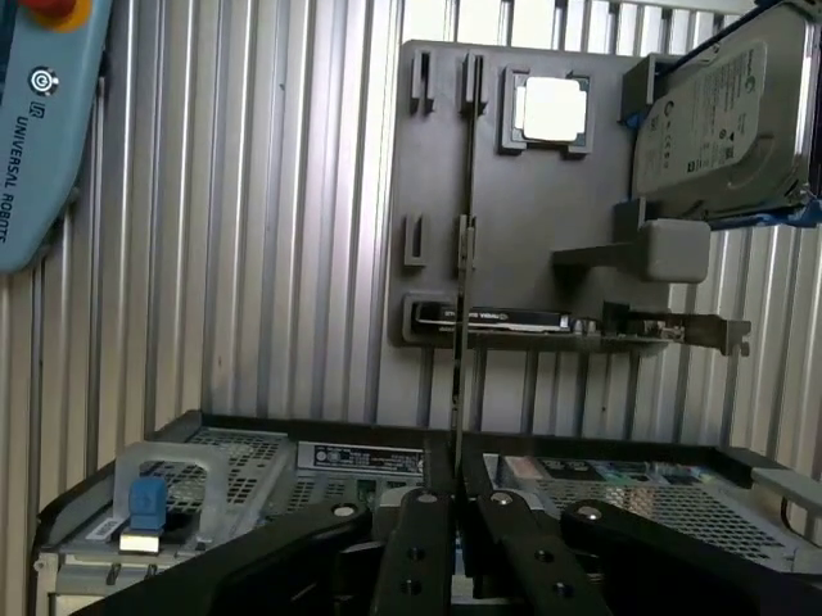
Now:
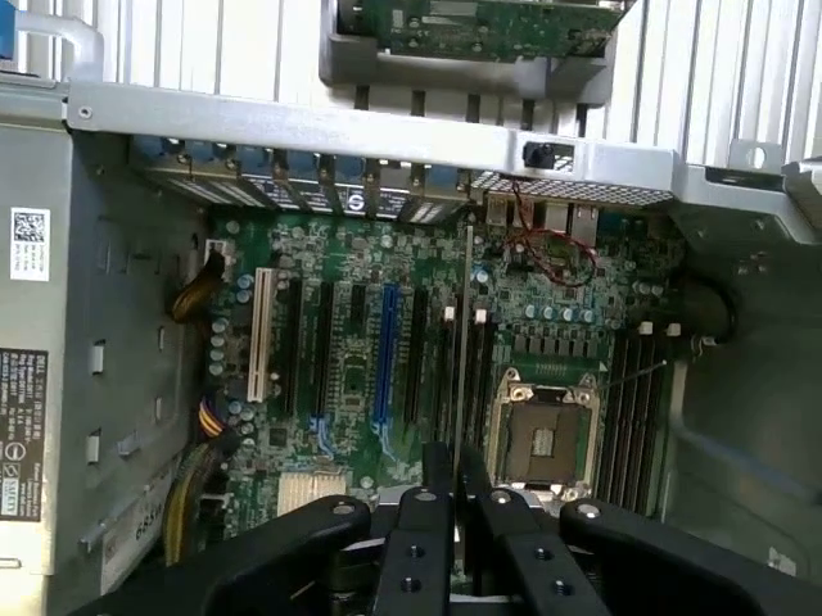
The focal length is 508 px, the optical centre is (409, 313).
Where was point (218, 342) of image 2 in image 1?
hidden
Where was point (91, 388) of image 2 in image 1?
out of view
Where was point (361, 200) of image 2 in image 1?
hidden
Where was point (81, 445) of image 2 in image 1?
out of view
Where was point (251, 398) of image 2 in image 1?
out of view
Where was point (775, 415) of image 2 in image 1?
out of view
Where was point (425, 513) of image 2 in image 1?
on the gripper
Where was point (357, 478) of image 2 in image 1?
out of view
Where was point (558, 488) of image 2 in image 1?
out of view
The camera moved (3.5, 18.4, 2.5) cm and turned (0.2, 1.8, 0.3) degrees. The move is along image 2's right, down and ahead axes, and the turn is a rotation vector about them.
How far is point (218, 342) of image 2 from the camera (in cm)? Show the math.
In image 1: hidden, so can't triangulate
Estimated depth ≈ 32.7 cm
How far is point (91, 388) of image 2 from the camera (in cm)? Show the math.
In image 1: out of view, so can't triangulate
Estimated depth ≈ 20.8 cm
